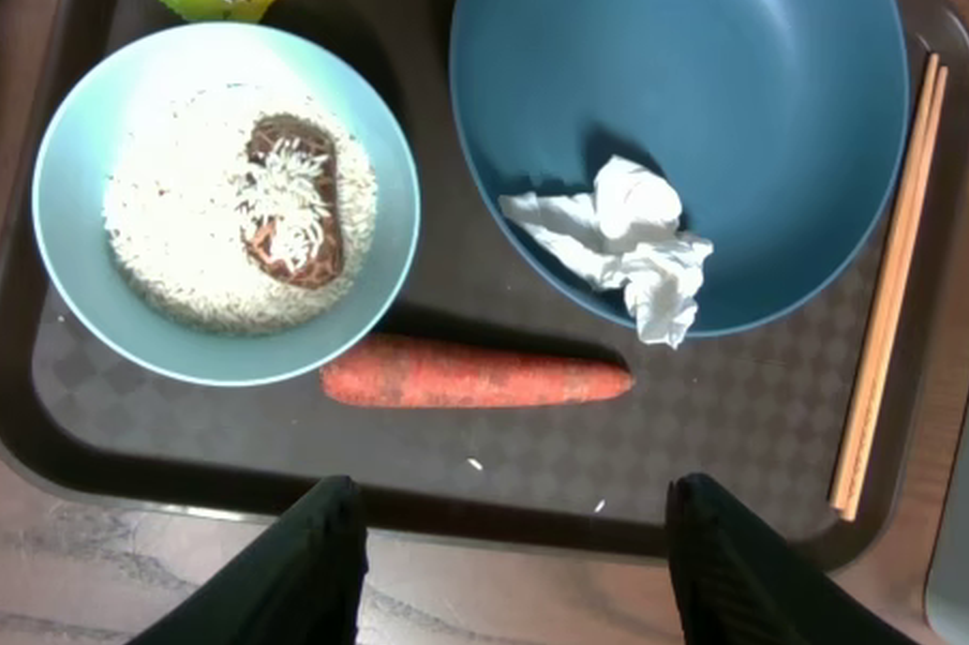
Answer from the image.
1. Taking the light-blue bowl at x=204, y=56 as the fixed target, in which direction, right or left, must the carrot at x=399, y=371 travel within the frame?
left
2. Which direction, right or left, gets the black tray at x=539, y=476 over to the light-blue bowl at x=204, y=56?
left
3. which vertical way in the frame should the gripper move to line up with the light-blue bowl at x=204, y=56?
up
4. In the displayed image, does the black tray at x=539, y=476 lie down or up relative to the carrot at x=399, y=371?
down
5. Determine whether a 10 inches forward translation of the gripper leaves the fingertips short of the point level with the light-blue bowl at x=204, y=56.
no
